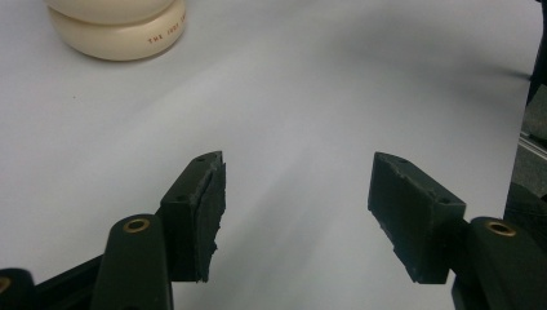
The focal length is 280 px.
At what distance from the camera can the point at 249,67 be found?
0.811 feet

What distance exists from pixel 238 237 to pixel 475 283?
0.426ft

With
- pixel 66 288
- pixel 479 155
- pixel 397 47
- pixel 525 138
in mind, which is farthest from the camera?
pixel 525 138

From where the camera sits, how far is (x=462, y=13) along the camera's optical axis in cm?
36.1

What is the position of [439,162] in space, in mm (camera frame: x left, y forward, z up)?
(-134, 226, -6)

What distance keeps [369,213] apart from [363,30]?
0.698 feet

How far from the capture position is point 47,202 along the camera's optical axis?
0.16m

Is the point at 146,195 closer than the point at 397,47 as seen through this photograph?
Yes

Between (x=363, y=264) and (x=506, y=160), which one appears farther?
(x=506, y=160)

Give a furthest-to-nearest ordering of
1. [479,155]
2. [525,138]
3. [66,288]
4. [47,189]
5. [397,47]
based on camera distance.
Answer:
[525,138] → [397,47] → [479,155] → [47,189] → [66,288]

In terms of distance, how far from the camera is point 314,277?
0.541 feet

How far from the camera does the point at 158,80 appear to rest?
22.4 centimetres

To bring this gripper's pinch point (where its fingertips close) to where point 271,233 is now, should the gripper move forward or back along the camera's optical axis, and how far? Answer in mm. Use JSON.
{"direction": "forward", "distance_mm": 61}

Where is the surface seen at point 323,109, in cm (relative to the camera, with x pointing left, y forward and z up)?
(-4.2, 23.6, 3.9)

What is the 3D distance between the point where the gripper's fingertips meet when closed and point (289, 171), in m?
0.09

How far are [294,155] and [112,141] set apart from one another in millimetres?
127

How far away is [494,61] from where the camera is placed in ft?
1.03

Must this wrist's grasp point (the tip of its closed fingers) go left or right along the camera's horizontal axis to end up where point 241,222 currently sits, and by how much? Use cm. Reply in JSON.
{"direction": "left", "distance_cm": 2.9}

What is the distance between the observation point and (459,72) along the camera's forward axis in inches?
11.57

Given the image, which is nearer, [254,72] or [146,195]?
[146,195]

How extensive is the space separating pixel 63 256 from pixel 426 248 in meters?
0.17

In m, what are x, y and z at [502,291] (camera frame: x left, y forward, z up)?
(-0.040, 0.049, -0.024)

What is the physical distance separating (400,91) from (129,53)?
0.776 ft

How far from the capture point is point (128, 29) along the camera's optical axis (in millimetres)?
201

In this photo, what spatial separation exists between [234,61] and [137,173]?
0.421ft

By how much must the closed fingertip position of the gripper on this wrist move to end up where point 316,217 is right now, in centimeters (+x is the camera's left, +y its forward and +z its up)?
(-1.9, 7.1, -3.4)

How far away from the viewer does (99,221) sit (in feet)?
0.53
